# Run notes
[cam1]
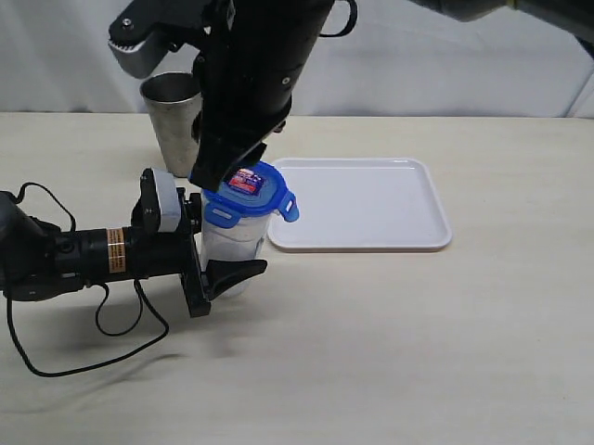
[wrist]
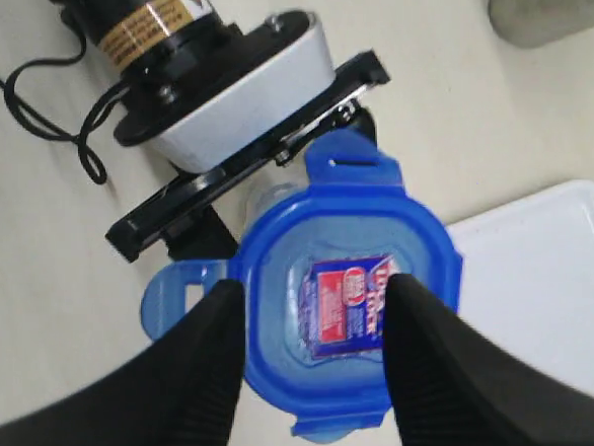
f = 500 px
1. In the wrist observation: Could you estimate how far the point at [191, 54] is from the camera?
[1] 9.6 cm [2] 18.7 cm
[2] 18.7 cm
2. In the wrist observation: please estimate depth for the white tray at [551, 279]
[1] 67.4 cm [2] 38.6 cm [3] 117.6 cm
[2] 38.6 cm
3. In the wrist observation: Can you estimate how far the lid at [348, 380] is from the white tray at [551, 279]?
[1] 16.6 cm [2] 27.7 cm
[2] 27.7 cm
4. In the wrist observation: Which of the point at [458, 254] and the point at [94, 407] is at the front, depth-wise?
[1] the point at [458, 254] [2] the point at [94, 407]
[2] the point at [94, 407]
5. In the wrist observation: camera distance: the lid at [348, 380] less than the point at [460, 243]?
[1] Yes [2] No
[1] Yes
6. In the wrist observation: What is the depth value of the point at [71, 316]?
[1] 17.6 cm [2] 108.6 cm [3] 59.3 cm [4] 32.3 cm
[4] 32.3 cm
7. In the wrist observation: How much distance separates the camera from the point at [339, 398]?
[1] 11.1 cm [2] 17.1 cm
[2] 17.1 cm
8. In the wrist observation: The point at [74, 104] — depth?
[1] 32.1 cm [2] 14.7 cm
[1] 32.1 cm
